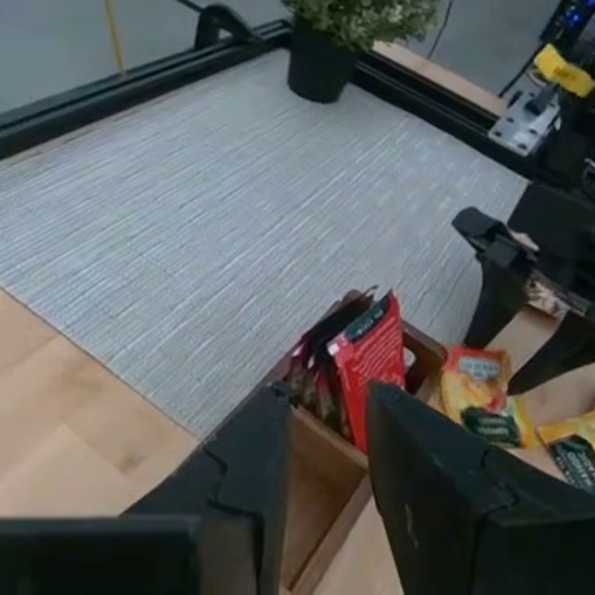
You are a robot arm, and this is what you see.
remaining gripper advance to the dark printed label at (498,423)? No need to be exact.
21 centimeters.
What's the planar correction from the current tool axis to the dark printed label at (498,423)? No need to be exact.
Right: 14 centimeters, down: 14 centimeters.
